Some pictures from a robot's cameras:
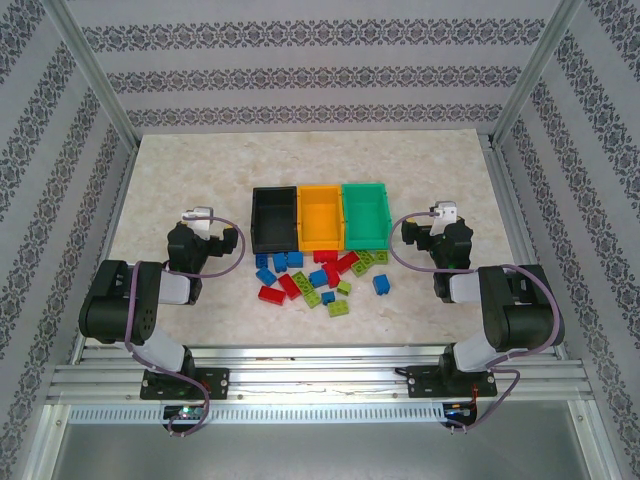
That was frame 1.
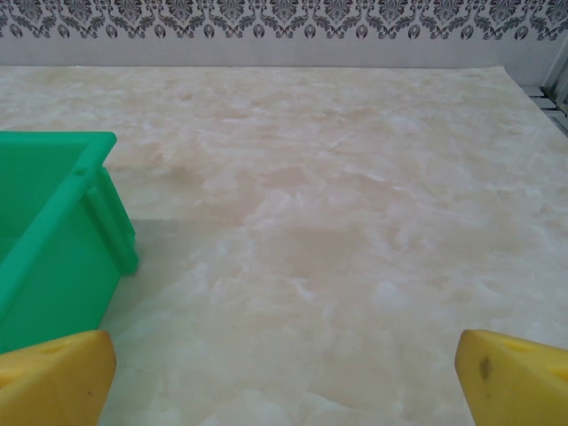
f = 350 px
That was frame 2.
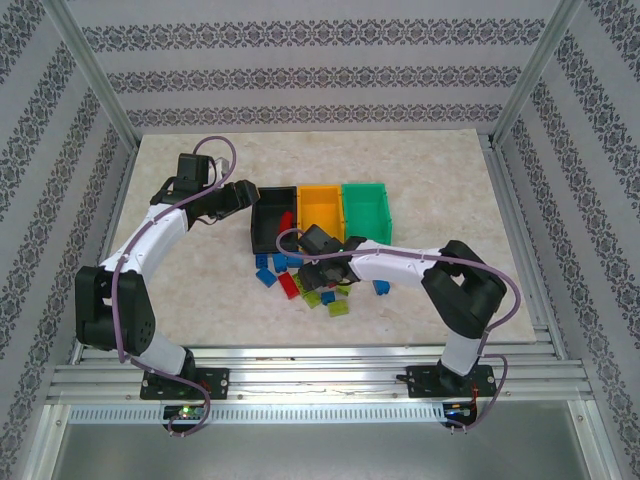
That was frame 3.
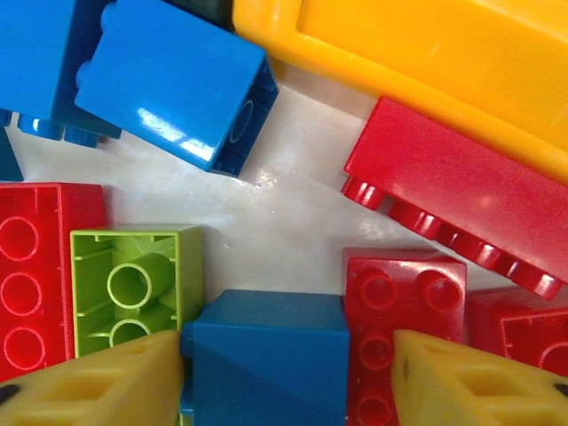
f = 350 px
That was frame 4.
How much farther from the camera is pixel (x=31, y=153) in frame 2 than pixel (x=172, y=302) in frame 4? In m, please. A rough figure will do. 0.08
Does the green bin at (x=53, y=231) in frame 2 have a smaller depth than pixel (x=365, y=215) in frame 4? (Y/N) N.
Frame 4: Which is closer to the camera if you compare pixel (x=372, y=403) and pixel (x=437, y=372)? pixel (x=437, y=372)
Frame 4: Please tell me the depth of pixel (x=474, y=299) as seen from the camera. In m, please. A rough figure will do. 0.10
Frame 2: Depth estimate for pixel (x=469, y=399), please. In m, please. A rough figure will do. 0.09
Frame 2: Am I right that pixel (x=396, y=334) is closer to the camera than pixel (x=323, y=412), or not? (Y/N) N.
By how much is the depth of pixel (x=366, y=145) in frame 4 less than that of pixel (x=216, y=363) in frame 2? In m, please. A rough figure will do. 0.10
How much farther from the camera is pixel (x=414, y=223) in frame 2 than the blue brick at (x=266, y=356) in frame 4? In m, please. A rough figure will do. 0.16
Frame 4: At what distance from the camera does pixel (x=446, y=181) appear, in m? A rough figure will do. 0.08
